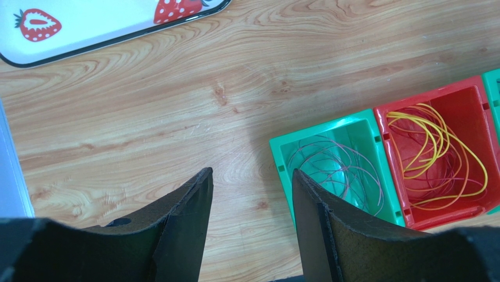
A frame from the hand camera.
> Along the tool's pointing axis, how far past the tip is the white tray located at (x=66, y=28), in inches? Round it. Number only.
11
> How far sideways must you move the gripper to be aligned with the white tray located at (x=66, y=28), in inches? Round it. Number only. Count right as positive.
-11
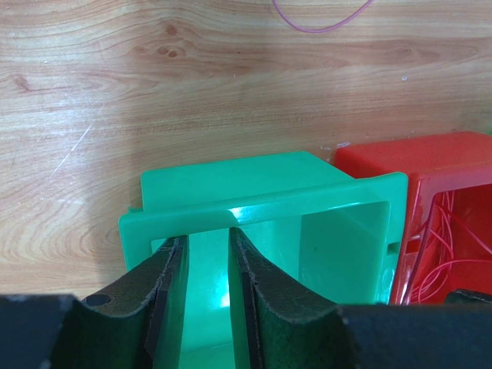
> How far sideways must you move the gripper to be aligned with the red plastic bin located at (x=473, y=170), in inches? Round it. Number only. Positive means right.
5
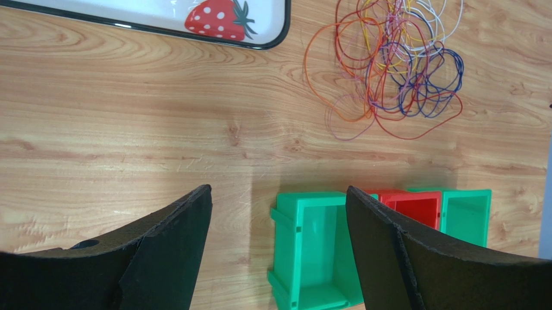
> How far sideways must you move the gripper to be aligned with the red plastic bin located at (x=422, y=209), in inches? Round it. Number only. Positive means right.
9
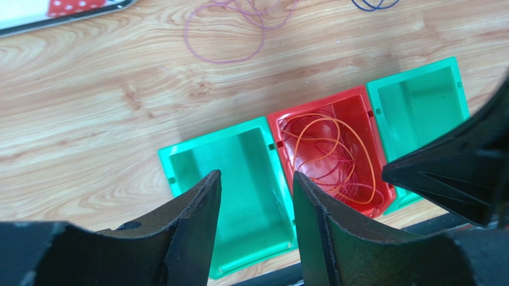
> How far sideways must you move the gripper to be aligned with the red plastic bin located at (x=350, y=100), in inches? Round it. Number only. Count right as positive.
4
